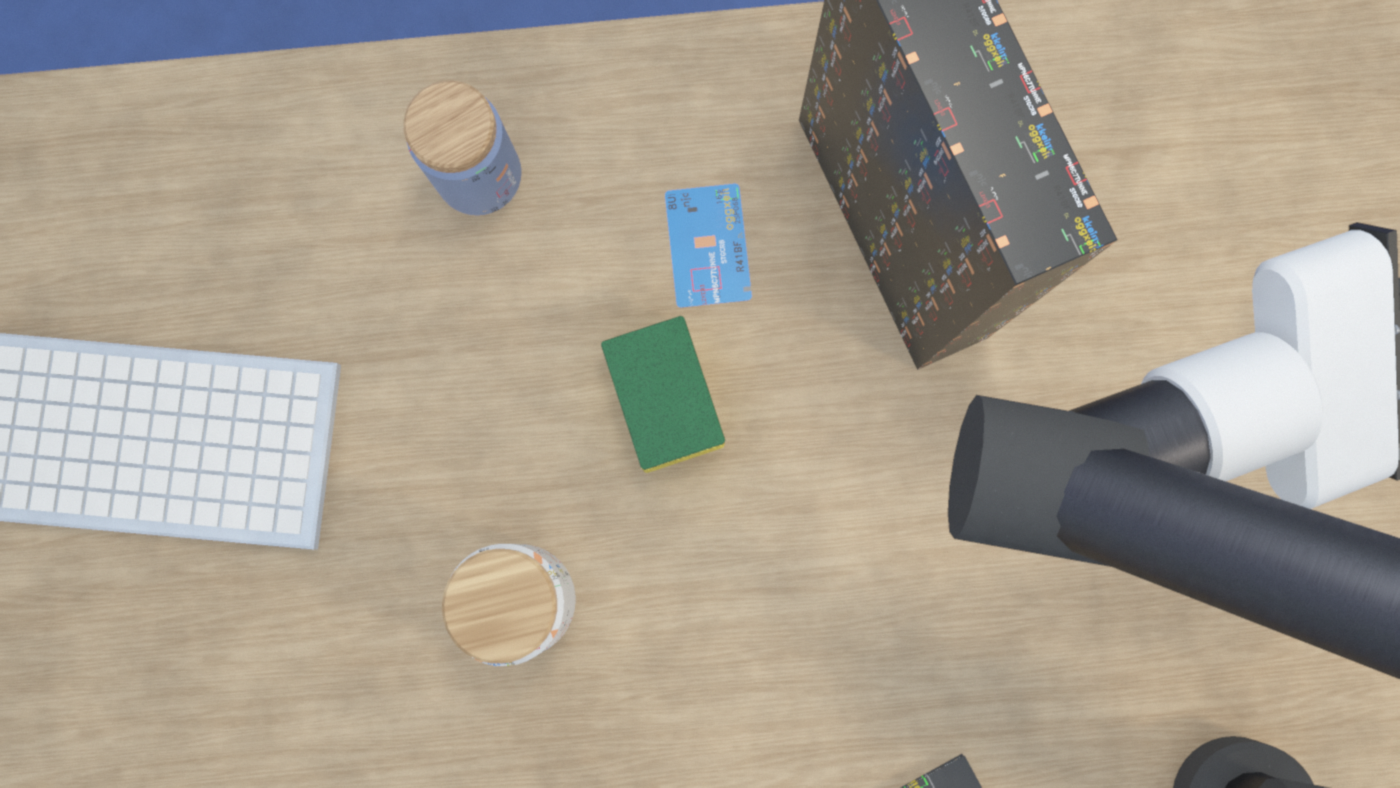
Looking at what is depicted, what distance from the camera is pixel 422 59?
922 mm

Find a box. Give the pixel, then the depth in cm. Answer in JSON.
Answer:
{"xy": [946, 166], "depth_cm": 63.1}

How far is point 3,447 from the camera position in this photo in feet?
2.859

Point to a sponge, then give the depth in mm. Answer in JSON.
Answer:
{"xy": [663, 394], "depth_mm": 852}

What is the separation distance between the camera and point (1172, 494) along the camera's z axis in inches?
20.39

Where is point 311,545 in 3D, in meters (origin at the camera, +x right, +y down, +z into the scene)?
(-0.267, 0.104, 0.866)

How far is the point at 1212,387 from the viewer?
1.860ft

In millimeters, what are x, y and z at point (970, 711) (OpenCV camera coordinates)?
(185, 217, 863)

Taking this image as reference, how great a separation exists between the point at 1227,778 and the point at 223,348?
743 mm

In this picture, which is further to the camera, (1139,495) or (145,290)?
(145,290)

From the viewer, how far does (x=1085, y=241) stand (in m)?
0.609

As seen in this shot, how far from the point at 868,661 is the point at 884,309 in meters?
0.247

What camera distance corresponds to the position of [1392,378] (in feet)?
1.964

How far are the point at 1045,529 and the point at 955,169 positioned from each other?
0.185 metres

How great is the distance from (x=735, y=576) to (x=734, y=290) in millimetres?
202

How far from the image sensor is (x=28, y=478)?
0.869 meters

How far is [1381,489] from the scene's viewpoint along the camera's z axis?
880 millimetres

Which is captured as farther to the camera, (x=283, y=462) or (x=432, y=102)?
(x=283, y=462)
